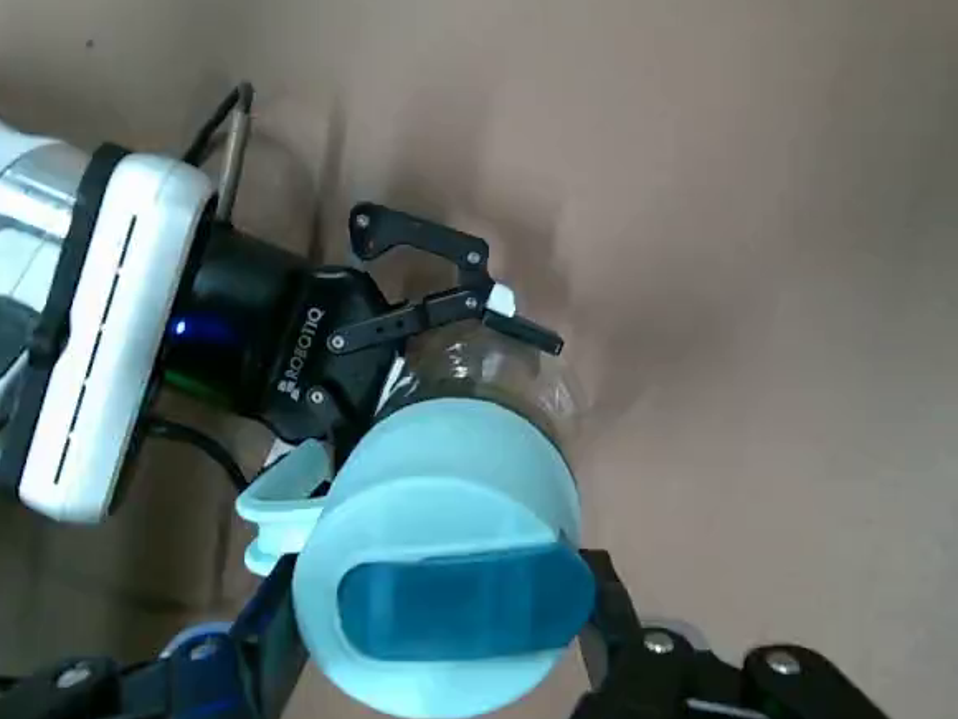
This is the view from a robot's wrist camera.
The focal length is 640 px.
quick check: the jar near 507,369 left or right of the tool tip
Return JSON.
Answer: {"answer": "right"}
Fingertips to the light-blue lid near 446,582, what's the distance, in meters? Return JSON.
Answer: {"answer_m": 0.034}
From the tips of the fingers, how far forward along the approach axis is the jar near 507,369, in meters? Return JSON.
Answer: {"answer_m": 0.100}
